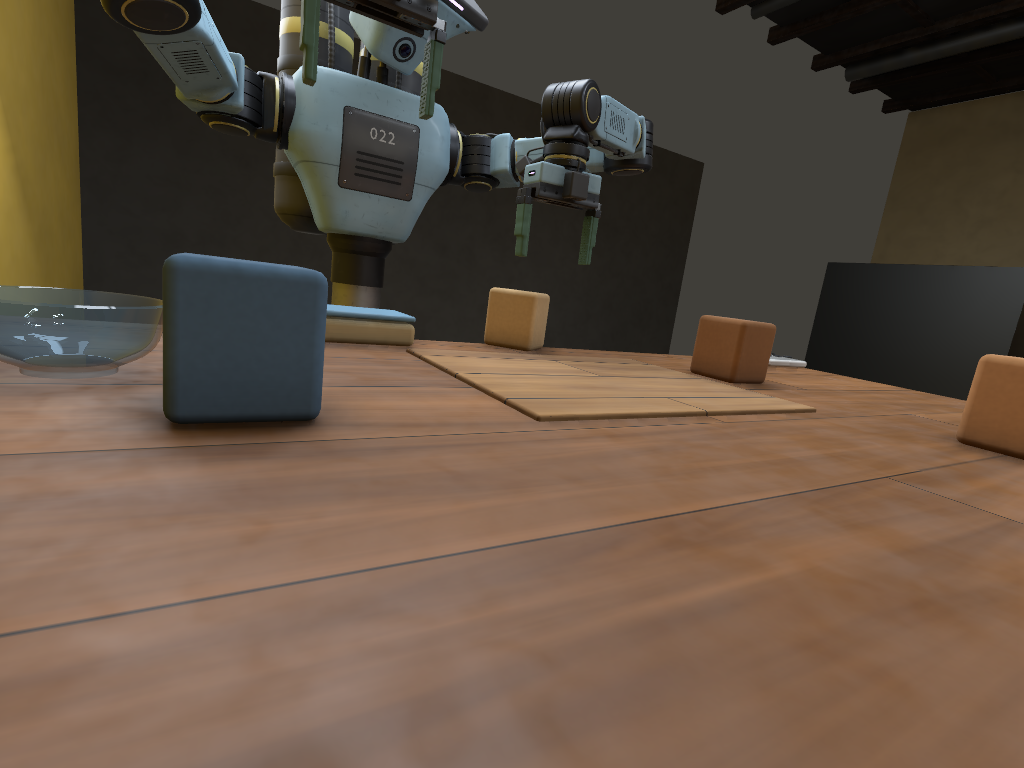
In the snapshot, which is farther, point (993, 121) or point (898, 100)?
point (898, 100)

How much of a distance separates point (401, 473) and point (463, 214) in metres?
5.763

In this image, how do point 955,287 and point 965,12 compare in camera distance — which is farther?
point 965,12

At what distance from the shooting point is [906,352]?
110.47 inches

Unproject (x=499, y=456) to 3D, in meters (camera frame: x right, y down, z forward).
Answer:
(-0.007, 0.041, 0.288)

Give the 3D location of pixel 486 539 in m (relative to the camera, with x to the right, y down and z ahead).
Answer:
(-0.010, 0.059, 0.193)

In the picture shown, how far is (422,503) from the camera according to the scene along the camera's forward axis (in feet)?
0.711

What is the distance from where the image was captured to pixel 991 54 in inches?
142.52

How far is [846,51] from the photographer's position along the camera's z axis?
3.886m

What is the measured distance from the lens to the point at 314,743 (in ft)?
0.337

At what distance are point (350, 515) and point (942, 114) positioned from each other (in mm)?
6400

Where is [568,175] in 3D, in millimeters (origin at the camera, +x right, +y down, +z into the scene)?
(81, -300, 728)

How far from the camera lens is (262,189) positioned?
463.4 centimetres

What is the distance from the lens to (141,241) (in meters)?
4.280

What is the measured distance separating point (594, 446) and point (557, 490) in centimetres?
8.8

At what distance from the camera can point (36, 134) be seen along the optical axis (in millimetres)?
1480

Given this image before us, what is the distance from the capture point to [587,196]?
30.19 inches

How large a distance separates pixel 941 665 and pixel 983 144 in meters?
6.102

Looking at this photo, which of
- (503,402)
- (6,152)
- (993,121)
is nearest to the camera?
(503,402)

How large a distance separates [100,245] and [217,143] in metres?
1.277

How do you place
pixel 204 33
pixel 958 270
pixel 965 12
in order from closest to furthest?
1. pixel 204 33
2. pixel 958 270
3. pixel 965 12

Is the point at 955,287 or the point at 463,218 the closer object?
the point at 955,287

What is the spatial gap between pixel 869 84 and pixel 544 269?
3509 millimetres
